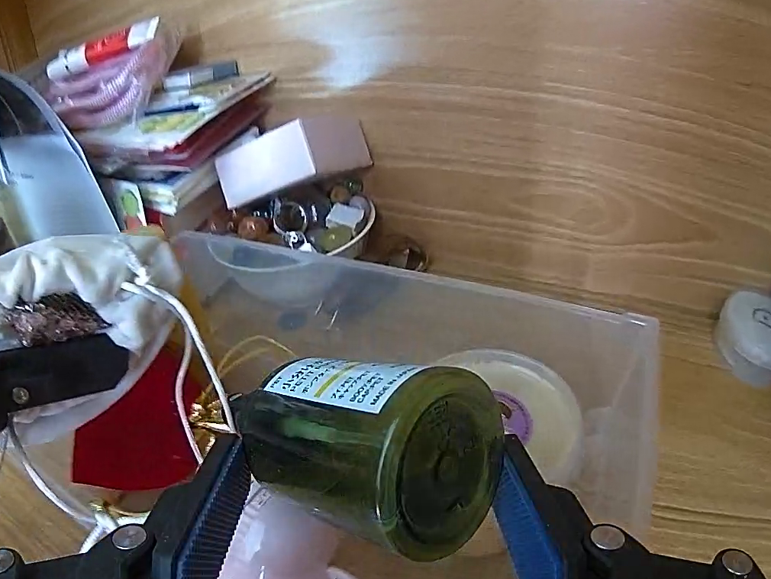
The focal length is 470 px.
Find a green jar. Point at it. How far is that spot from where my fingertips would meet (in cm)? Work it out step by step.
Where the fingertips would meet: pixel (369, 458), depth ~ 12.9 cm
Green jar: pixel (395, 453), depth ~ 8.6 cm
Forward = object depth - fingertip depth = 8.6 - 12.9 = -4.3 cm
Right of the fingertips ~ 0.4 cm
Down from the fingertips ~ -1.3 cm
Distance = sqrt(forward**2 + right**2 + down**2) = sqrt((-4.3)**2 + 0.4**2 + (-1.3)**2) = 4.5 cm
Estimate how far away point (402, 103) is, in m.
0.276
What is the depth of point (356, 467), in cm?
8.9
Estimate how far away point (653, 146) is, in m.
0.226
